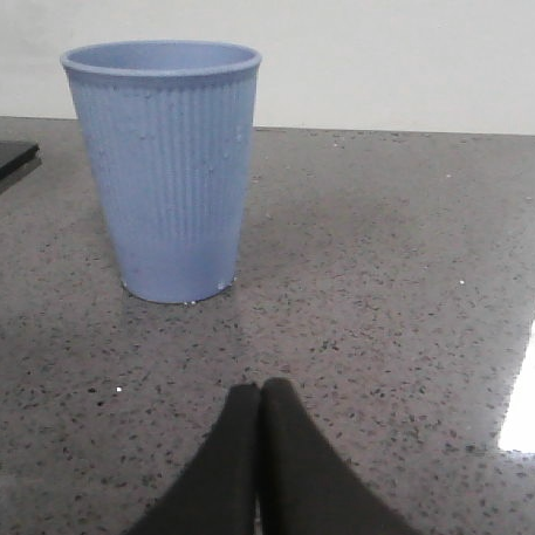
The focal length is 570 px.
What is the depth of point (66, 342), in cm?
24.4
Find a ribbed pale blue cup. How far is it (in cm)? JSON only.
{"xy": [166, 169], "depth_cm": 23.0}
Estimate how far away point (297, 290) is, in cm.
28.4
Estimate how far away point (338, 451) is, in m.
0.19
